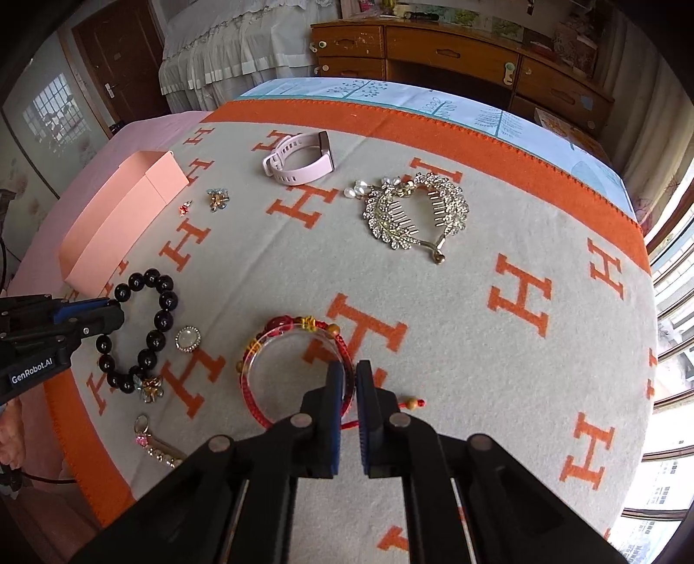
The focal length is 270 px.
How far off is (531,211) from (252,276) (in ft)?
0.728

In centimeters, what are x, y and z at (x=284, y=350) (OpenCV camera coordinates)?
(-3.6, 2.9, 14.5)

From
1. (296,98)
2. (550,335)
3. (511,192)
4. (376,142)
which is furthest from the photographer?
(296,98)

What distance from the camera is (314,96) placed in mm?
305

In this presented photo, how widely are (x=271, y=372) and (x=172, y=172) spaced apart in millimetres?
237

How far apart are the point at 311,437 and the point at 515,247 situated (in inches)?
6.88

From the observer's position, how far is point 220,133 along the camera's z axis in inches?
11.23

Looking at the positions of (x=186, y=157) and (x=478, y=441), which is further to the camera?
(x=186, y=157)

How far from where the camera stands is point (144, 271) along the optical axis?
7.41 inches

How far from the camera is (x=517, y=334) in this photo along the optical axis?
0.134m

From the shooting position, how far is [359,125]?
0.244m

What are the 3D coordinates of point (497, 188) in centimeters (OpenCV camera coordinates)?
(12.6, -9.3, 18.5)

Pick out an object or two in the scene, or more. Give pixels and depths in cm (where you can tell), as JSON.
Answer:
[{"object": "clear bangle", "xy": [282, 330]}, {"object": "charm", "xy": [152, 443], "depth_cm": 12.2}, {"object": "black bracelet", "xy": [165, 300]}]

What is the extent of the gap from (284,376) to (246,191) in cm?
16.6

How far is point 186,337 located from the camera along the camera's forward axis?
0.500 feet

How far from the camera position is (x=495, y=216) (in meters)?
0.172

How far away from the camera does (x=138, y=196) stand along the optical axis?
0.190 metres
